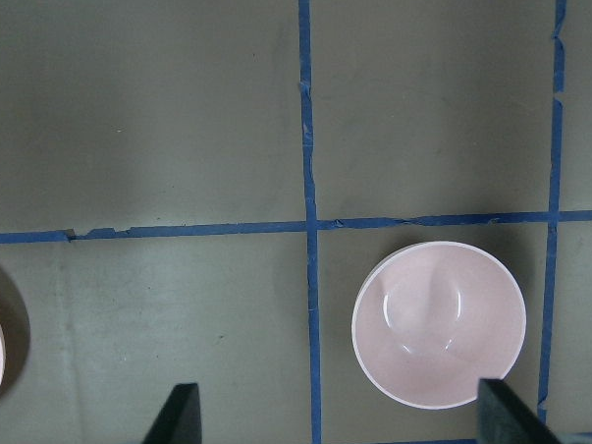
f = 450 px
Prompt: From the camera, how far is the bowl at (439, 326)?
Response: 45.3 cm

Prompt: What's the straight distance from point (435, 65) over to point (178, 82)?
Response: 23.8 cm

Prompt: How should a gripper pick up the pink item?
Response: Pinch its rim gently, with one finger inside and one outside.

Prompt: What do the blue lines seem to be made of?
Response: Adhesive tape

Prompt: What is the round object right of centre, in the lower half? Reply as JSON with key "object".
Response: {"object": "bowl"}

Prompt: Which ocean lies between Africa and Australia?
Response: The Indian Ocean

